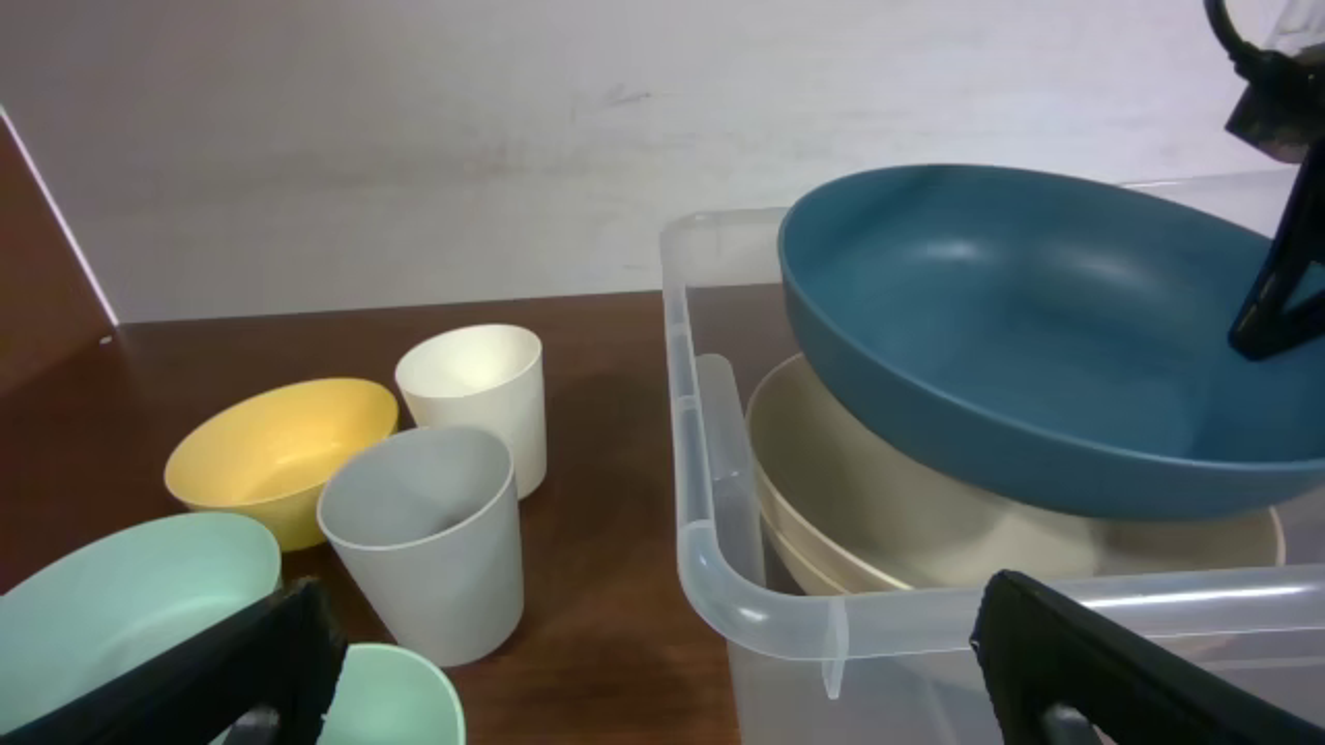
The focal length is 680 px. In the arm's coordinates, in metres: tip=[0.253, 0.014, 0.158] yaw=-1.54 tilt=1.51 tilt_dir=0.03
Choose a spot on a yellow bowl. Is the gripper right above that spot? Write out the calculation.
Yellow bowl: at (251, 466)
Spot straight below the gripper: below the image
Error right in the image: about -0.256 m
Error up in the image: about 0.252 m
Image right, in the arm's axes = (cos(yaw), sin(yaw)) = (cos(-1.54), sin(-1.54)) = (0.031, -1.000)
Image up, in the arm's axes = (-sin(yaw), cos(yaw)) = (1.000, 0.031)
Move = error right * image right + error up * image up = -0.256 * (0.031, -1.000) + 0.252 * (1.000, 0.031) = (0.244, 0.264) m
New position = tip + move = (0.253, 0.014) + (0.244, 0.264) = (0.497, 0.278) m
Distance to move = sqrt(0.244^2 + 0.264^2) = 0.359 m
Lined up (within 0.02 m)? 0.359 >= 0.02, so no
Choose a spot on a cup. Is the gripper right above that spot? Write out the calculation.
Cup: at (417, 508)
Spot straight below the gripper: below the image
Error right in the image: about -0.117 m
Error up in the image: about 0.165 m
Image right, in the arm's axes = (cos(yaw), sin(yaw)) = (cos(-1.54), sin(-1.54)) = (0.031, -1.000)
Image up, in the arm's axes = (-sin(yaw), cos(yaw)) = (1.000, 0.031)
Move = error right * image right + error up * image up = -0.117 * (0.031, -1.000) + 0.165 * (1.000, 0.031) = (0.161, 0.122) m
New position = tip + move = (0.253, 0.014) + (0.161, 0.122) = (0.414, 0.136) m
Distance to move = sqrt(0.161^2 + 0.122^2) = 0.202 m
Lined up (within 0.02 m)? 0.202 >= 0.02, so no
